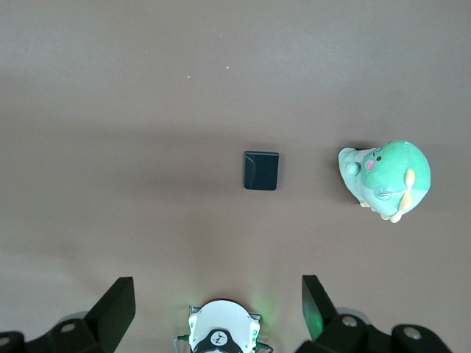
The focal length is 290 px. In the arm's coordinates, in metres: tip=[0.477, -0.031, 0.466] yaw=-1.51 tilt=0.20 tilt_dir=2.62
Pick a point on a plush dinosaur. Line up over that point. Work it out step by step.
Plush dinosaur: pixel (388, 178)
Spot straight below the gripper: (253, 144)
Error right in the image ≈ 0.215 m
Error up in the image ≈ -0.021 m
Image right, in the arm's axes = (cos(yaw), sin(yaw)) = (cos(-1.51), sin(-1.51)) = (0.061, -0.998)
Image up, in the arm's axes = (-sin(yaw), cos(yaw)) = (0.998, 0.061)
Move = error right × image right + error up × image up = 0.215 × (0.061, -0.998) + (-0.021) × (0.998, 0.061) = (-0.008, -0.216) m
Target = tip + move = (0.477, -0.031) + (-0.008, -0.216) = (0.469, -0.247) m
Distance to move = √((-0.008)² + (-0.216)²) = 0.216 m
Lined up before the move (within 0.02 m)? 0.216 ≥ 0.02, so no
